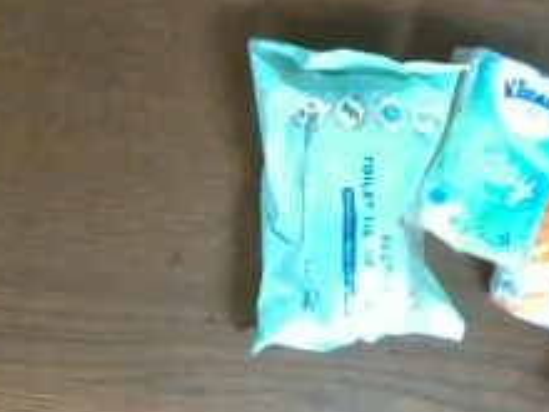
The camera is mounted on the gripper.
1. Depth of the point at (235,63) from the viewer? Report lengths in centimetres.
32.9 centimetres.
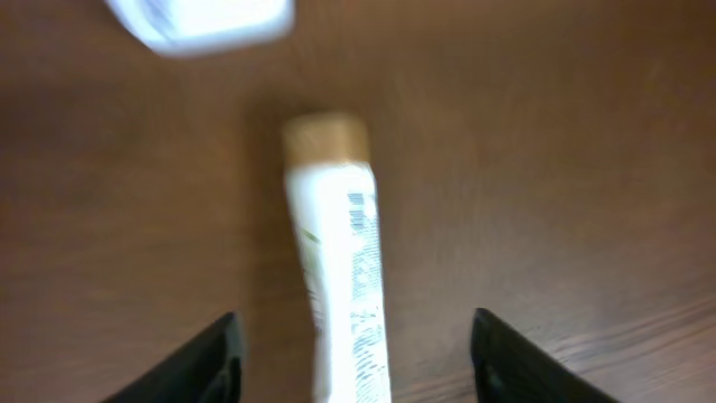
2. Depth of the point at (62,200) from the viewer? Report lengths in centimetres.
19.9 centimetres.
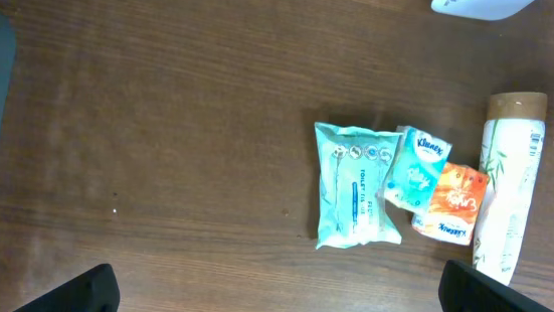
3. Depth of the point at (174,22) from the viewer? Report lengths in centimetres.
31.5 centimetres.
